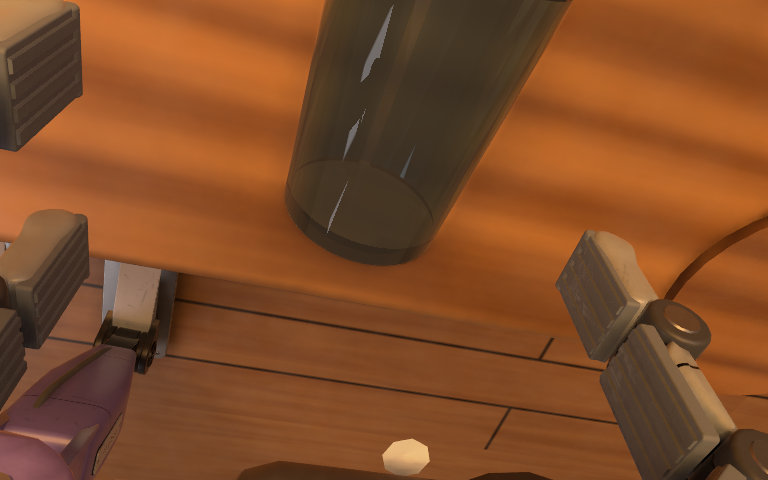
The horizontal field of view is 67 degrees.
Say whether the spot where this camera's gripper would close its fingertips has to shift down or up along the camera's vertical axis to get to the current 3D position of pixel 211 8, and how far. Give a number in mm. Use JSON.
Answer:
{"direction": "up", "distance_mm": 70}

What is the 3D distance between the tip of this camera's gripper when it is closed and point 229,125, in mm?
91

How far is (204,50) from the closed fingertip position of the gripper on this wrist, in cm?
9.4

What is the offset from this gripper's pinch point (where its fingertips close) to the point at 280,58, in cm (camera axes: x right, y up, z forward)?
(-2.6, 5.6, 5.3)

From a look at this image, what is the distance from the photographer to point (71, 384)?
0.63 metres

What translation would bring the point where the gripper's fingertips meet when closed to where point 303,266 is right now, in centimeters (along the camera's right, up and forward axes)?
(-2.6, -2.0, 11.0)

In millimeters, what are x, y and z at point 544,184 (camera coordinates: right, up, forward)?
(66, 23, 240)

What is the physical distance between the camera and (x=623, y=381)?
13.1cm

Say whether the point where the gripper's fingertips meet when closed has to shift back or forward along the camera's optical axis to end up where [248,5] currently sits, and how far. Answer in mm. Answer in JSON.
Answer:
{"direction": "forward", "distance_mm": 42}

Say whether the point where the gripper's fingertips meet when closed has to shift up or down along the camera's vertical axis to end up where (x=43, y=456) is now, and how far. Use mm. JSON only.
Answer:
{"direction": "down", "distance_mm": 25}

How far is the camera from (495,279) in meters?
0.27

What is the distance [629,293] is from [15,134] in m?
0.13

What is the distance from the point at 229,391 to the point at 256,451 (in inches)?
7.10

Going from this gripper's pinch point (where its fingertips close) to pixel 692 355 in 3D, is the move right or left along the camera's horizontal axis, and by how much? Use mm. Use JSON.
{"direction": "right", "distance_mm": 79}

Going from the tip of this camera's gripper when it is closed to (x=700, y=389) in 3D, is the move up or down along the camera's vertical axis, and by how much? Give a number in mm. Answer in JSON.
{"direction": "down", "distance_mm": 38}

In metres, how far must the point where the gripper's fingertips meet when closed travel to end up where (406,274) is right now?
0.12

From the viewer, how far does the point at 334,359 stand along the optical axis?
976 mm

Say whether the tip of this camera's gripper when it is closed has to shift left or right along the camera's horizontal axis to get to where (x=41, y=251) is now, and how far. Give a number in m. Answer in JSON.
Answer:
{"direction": "left", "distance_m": 0.070}

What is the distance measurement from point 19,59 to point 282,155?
0.13 m

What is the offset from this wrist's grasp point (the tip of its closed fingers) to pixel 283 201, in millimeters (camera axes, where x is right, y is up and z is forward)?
(-31, 8, 89)
